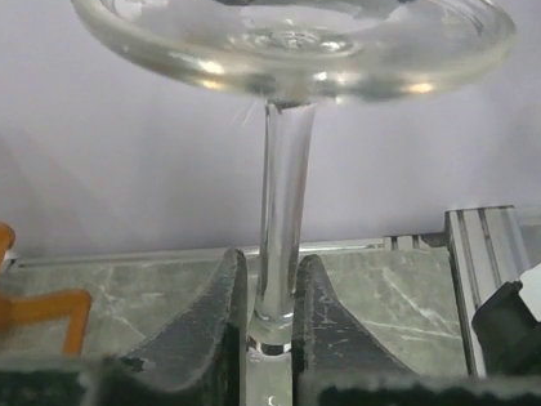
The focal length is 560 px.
Point (169,141) is how far from the camera?
Answer: Point (169,141) sits about 751 mm away.
How far do you reckon point (120,389) is from point (98,85)?
Answer: roughly 722 mm
depth from camera for point (120,389)
Answer: 35 mm, roughly.
Measure how far point (335,119) and point (437,325) are from each other.
Answer: Somewhere around 281 mm.
the depth at point (137,156)?
Answer: 775 mm.
Tell me how much more distant point (146,277) is than point (335,119).
Answer: About 107 mm further away.
